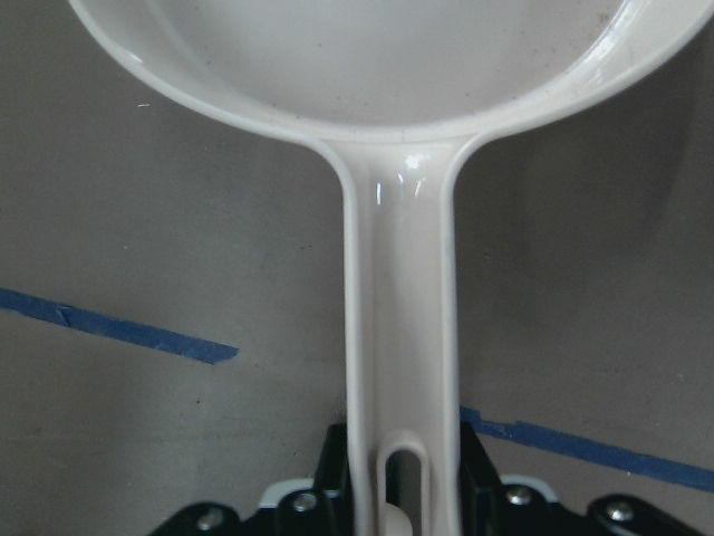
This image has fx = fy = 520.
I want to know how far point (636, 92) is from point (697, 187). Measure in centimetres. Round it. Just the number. 5
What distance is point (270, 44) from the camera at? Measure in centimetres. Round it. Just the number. 21
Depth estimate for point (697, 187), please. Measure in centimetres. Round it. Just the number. 21
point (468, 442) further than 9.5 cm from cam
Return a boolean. true
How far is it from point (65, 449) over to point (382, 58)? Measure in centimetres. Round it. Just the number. 23
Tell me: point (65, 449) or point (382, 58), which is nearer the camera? point (382, 58)
